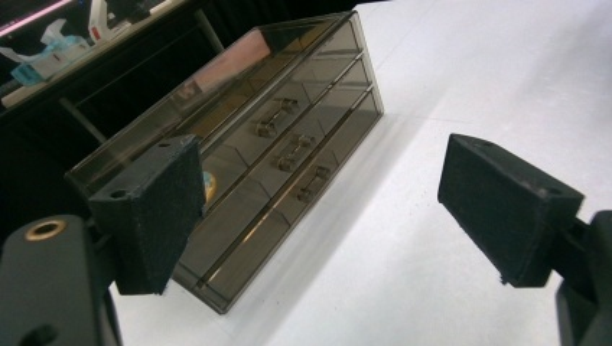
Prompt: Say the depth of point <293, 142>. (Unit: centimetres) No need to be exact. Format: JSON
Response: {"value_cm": 24}

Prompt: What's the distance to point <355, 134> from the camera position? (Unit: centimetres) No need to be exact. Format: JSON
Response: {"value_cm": 29}

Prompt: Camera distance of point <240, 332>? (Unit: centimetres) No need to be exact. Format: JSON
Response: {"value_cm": 21}

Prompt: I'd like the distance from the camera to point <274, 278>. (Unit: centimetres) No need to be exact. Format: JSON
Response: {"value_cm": 23}

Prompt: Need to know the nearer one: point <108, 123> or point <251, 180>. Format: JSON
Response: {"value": "point <251, 180>"}

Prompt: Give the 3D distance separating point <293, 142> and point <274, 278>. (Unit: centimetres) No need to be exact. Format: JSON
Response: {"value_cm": 10}

